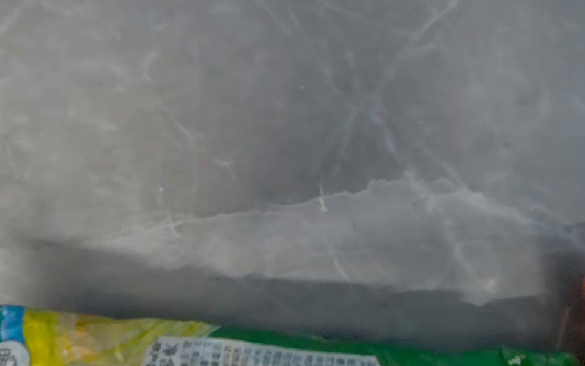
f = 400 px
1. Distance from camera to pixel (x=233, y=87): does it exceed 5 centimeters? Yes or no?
yes
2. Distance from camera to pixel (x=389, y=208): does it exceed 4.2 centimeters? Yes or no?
yes
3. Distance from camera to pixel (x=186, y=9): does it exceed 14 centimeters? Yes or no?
no
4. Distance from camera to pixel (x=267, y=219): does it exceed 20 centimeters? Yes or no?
no
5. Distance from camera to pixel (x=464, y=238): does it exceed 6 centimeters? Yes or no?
yes
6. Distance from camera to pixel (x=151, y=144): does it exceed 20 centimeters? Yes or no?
no
